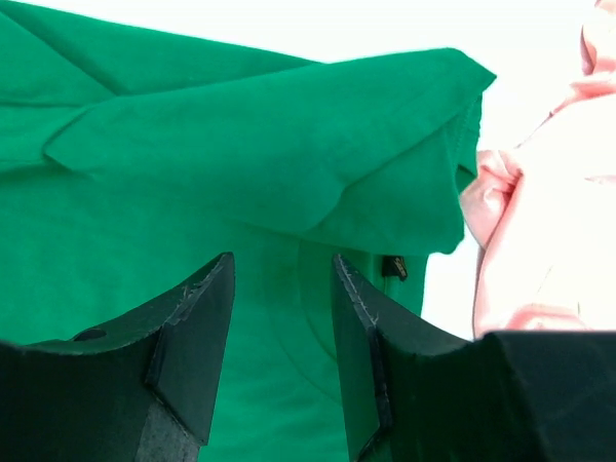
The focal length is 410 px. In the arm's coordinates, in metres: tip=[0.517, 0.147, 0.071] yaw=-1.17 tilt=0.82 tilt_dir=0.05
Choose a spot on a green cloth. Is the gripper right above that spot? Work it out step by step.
Green cloth: pixel (128, 154)
Where the gripper would land: (249, 239)
Error right in the picture ≈ -0.051 m
Error up in the picture ≈ 0.040 m
Picture right, in the arm's axes = (cos(yaw), sin(yaw)) = (cos(-1.17), sin(-1.17)) = (0.390, -0.921)
Picture up, in the arm's axes = (-sin(yaw), cos(yaw)) = (0.921, 0.390)
Move = error right * picture right + error up * picture up = -0.051 * (0.390, -0.921) + 0.040 * (0.921, 0.390) = (0.017, 0.063) m
Target = tip + move = (0.517, 0.147) + (0.017, 0.063) = (0.534, 0.210) m
Length of the move = sqrt(0.017^2 + 0.063^2) = 0.065 m
Lined up (within 0.02 m)? 0.065 >= 0.02, so no
